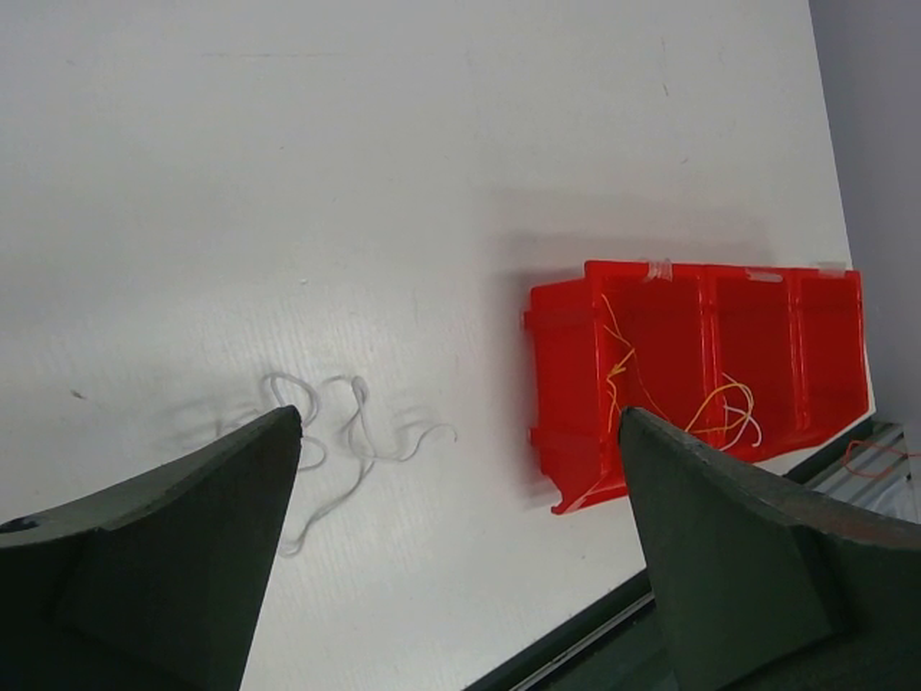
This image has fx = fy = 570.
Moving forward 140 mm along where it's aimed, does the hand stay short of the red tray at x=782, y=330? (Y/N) Y
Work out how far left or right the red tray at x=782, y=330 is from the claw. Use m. From here, 0.281 m to the right.
